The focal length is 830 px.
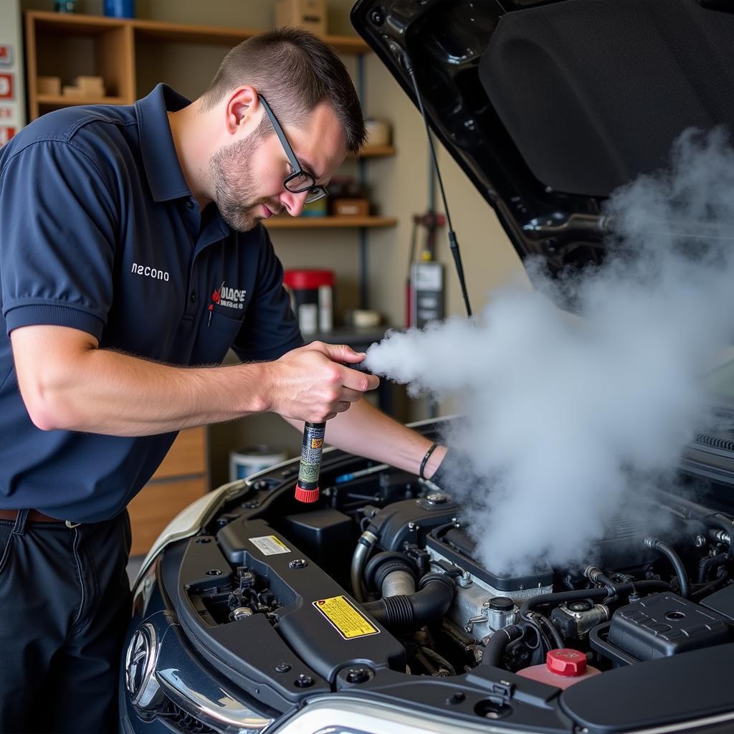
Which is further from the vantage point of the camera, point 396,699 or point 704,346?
point 704,346

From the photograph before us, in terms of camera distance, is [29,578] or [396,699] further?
[29,578]

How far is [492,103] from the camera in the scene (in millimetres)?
1719

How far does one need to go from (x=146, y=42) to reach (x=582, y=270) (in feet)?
10.6

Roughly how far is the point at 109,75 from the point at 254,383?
3262 mm

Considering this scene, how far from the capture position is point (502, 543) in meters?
1.44

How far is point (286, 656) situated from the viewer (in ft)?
3.80

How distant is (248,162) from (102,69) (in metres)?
3.09

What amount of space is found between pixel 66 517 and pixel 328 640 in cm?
61

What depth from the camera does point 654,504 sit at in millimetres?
1613

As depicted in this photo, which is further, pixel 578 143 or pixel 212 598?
pixel 578 143

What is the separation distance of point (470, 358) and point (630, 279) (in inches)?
17.2

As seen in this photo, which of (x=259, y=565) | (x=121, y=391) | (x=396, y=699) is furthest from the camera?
(x=259, y=565)

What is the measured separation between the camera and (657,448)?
1689 mm

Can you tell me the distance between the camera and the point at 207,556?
1547mm

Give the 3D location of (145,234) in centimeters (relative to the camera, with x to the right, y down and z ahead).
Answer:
(-40, -24, 149)

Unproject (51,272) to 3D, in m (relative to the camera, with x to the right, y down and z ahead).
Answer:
(-0.47, -0.14, 1.23)

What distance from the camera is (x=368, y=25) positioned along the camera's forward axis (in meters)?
1.59

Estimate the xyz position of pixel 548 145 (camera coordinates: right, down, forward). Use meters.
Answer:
(0.38, -0.47, 1.75)

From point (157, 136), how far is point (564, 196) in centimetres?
89

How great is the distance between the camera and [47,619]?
1.51m

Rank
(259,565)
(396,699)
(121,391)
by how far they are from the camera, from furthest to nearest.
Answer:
1. (259,565)
2. (121,391)
3. (396,699)

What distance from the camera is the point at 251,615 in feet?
4.27
